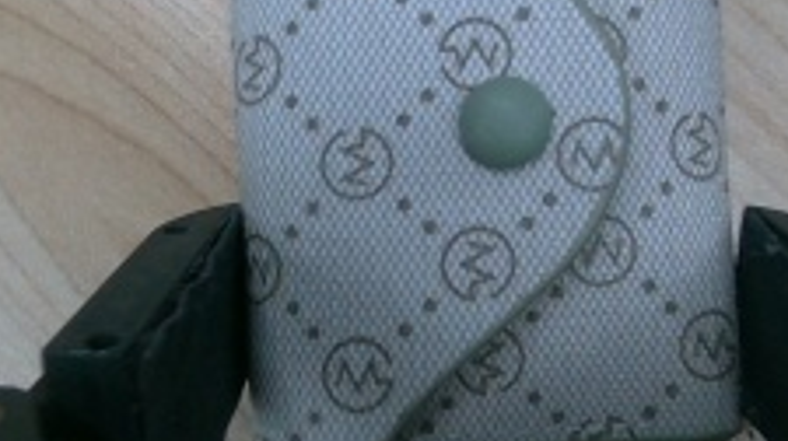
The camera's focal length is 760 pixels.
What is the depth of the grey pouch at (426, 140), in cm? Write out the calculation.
True span: about 5.2 cm
Edges: (242, 150), (718, 125)
Span in pixels = sqrt((718 - 242)^2 + (150 - 125)^2) = 477 px
Distance = focal length * true span / span in pixels = 760 * 5.2 / 477 = 8.3 cm
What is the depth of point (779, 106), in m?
0.114
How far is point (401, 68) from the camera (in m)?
0.079
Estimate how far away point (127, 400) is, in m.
0.063
